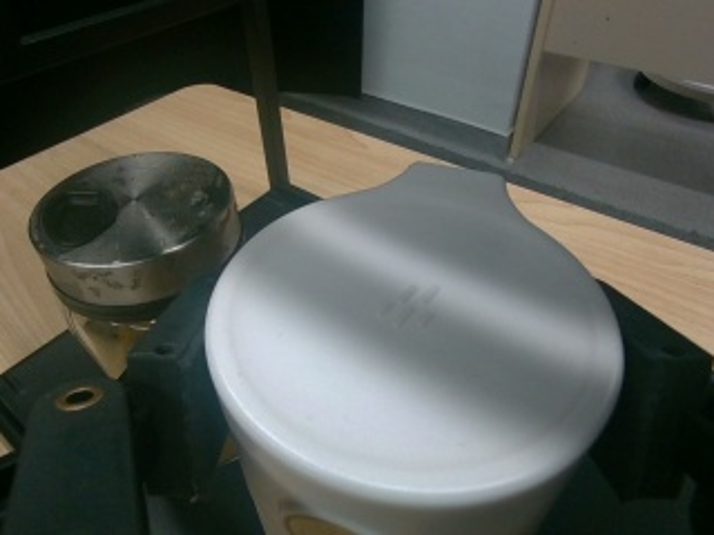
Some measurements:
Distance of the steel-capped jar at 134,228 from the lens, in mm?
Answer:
Somewhere near 127 mm.
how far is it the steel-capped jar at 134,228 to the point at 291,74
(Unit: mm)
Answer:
Approximately 1730 mm.
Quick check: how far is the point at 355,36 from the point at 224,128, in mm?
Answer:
Roughly 1322 mm in a straight line.
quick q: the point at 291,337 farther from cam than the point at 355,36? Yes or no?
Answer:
no
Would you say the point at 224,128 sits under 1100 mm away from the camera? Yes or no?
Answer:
yes
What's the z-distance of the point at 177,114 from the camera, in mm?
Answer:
I'd estimate 467 mm.
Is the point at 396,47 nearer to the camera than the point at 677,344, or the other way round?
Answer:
It looks like the point at 677,344 is nearer.
